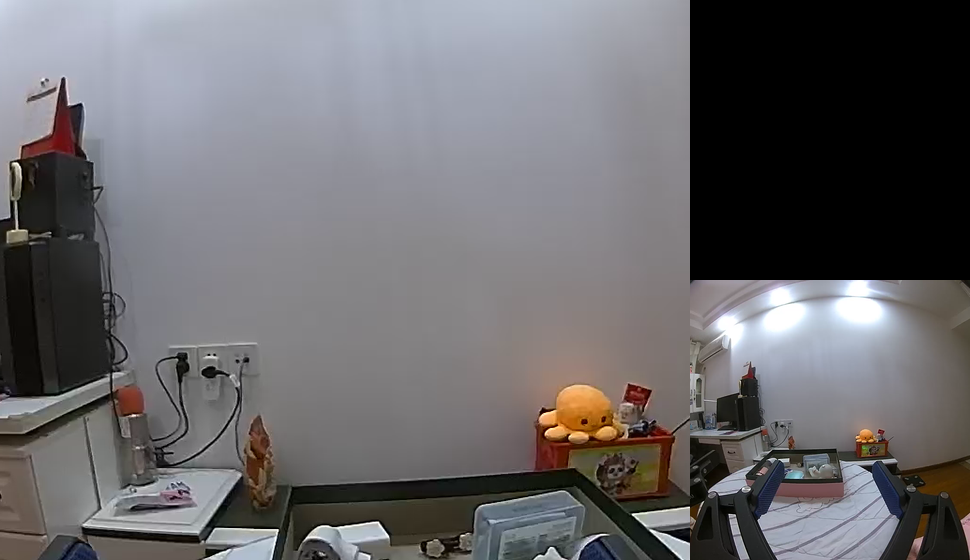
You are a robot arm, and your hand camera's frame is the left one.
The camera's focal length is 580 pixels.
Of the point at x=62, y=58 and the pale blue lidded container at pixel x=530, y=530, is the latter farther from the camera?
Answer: Nope
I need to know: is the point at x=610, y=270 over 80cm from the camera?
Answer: Yep
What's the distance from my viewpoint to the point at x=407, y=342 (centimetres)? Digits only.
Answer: 147.8
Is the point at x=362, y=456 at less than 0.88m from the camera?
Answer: Nope
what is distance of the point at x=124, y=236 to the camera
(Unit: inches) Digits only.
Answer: 60.2
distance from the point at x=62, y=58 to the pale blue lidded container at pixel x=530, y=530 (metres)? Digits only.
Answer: 1.779
